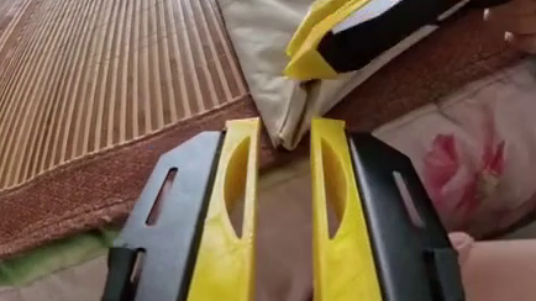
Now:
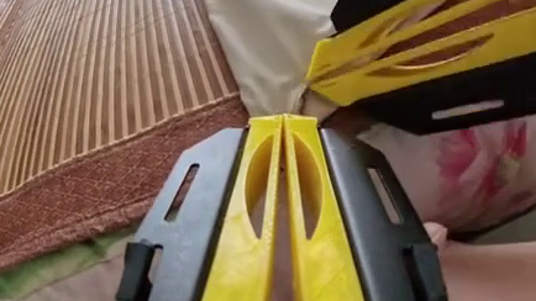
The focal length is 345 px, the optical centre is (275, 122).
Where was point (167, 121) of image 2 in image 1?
[175, 124]
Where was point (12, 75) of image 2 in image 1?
[25, 76]
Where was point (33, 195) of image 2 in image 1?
[44, 187]
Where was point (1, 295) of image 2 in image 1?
[4, 281]
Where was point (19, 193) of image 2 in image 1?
[30, 185]
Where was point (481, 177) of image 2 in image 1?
[462, 190]
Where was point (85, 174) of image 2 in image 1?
[96, 170]
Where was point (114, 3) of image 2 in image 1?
[127, 15]
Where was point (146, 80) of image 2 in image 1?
[157, 88]
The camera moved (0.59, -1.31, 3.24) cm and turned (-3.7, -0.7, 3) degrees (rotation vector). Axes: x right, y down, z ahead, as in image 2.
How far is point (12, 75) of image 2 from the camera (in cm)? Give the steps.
In image 1: (25, 76)
Lens distortion: too large to triangulate
Depth ~ 53.1 cm
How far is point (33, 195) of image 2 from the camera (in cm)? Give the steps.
In image 1: (44, 187)
Lens distortion: too large to triangulate
Depth ~ 32.2 cm
